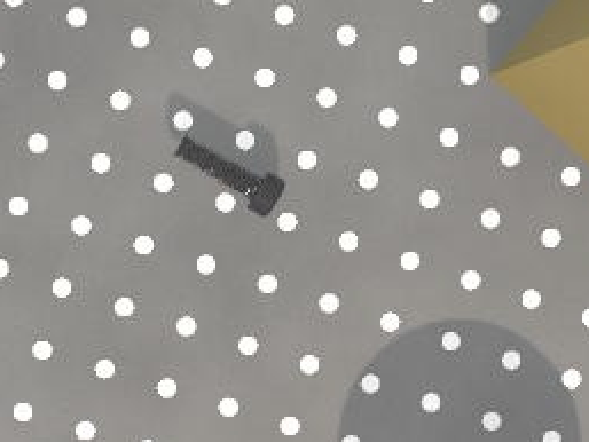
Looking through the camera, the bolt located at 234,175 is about 23.0 cm away.
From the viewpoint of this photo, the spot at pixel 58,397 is 23.2 cm away.
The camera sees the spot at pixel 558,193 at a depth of 24.7 cm.
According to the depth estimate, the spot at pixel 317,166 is 23.9 cm from the camera.
